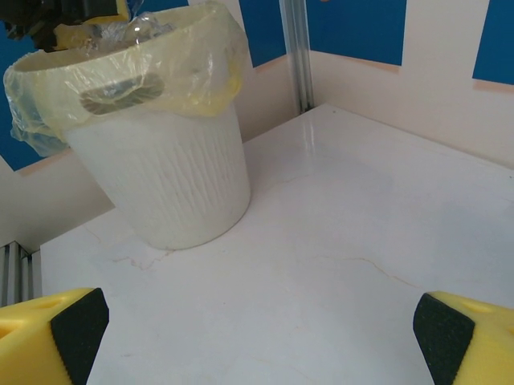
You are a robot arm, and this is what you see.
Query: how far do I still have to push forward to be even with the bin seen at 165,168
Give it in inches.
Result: Close to 11.1 in.
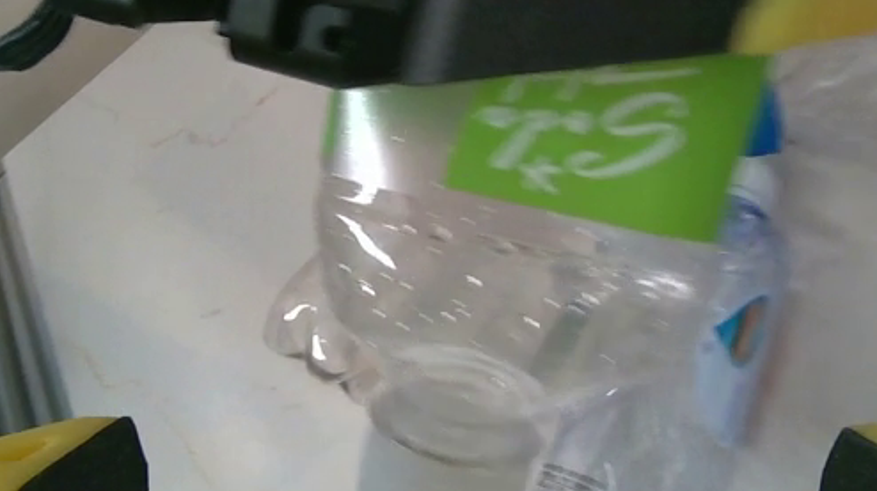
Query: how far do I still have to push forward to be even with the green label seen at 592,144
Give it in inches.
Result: Close to 0.9 in.
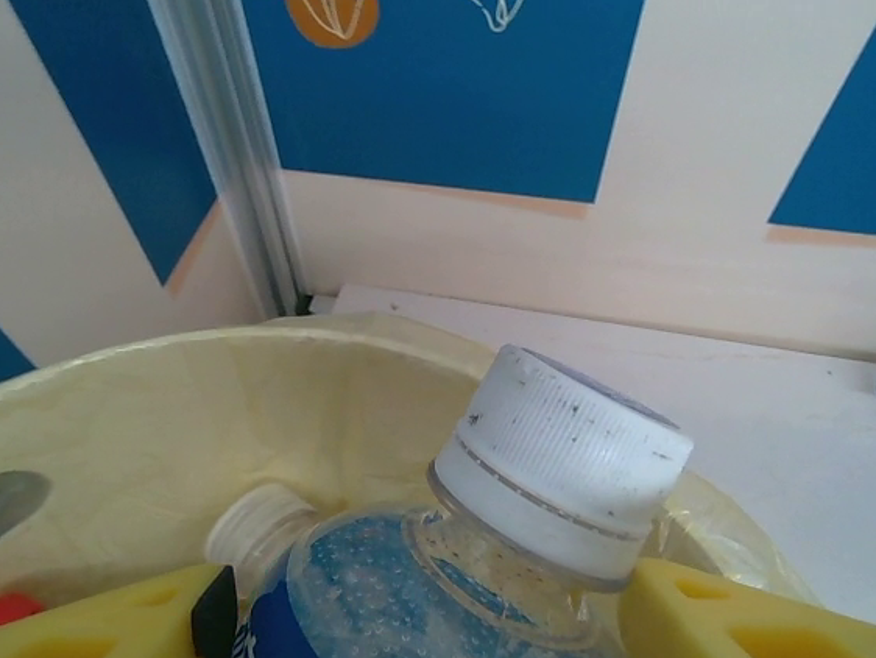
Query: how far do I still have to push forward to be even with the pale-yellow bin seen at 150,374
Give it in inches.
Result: Close to 3.7 in.
